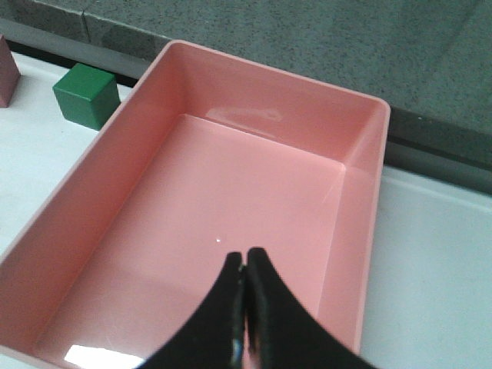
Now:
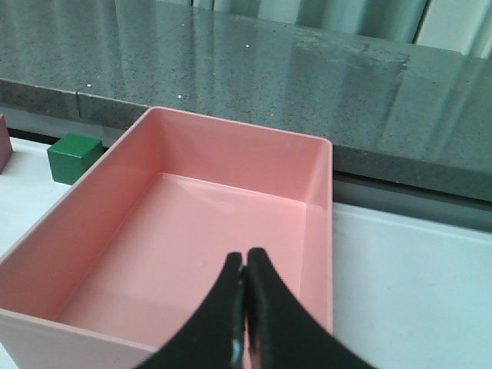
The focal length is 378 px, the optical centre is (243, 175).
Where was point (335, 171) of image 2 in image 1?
[389, 136]
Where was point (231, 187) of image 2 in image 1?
[262, 140]
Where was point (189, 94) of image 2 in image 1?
[220, 17]
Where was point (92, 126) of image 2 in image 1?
[105, 52]
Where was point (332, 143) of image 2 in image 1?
[391, 106]
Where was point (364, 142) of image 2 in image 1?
[432, 103]
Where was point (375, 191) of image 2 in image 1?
[432, 158]
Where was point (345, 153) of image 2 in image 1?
[405, 118]
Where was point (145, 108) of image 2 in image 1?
[165, 41]
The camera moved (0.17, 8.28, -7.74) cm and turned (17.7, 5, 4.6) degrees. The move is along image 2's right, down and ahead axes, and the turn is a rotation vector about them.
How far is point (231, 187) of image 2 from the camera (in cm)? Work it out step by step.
Same point in image 1: (262, 140)
Lens distortion: small
With the camera's turn undone = (262, 140) rotated by (-17.7, -5, -4.6) degrees = (231, 258)
Shift in y = 258 - 187 = 71 px
Pixels from centre = 258 - 175 = 83 px
Depth = (focal length * move down - pixels from centre * move ahead) / shift = (378 * 8.28 - 83 * (-7.74)) / 71 = (3129.84 - (-642.42)) / 71 = 3772.26 / 71 = 53.1 cm
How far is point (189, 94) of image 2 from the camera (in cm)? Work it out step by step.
Same point in image 1: (220, 17)
Lens distortion: small
With the camera's turn undone = (220, 17) rotated by (-17.7, -5, -4.6) degrees = (182, 145)
Shift in y = 145 - 94 = 51 px
Pixels from centre = 145 - 175 = -30 px
Depth = (focal length * move down - pixels from centre * move ahead) / shift = (378 * 8.28 - (-30) * (-7.74)) / 51 = (3129.84 - 232.2) / 51 = 2897.64 / 51 = 56.8 cm
